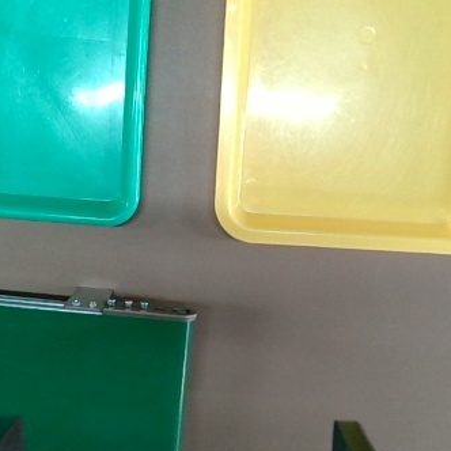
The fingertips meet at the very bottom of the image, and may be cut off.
Moving straight along its axis, the tool tip reaches the level of the yellow tray at (371, 76) after 34.9cm.
The arm's lateral step to align the jaws with the yellow tray at (371, 76) is 15.8cm right.
The distance from the camera to the green tray at (4, 56) comes out to 48.2cm.
Measured against the claw, the green tray at (4, 56) lies left.
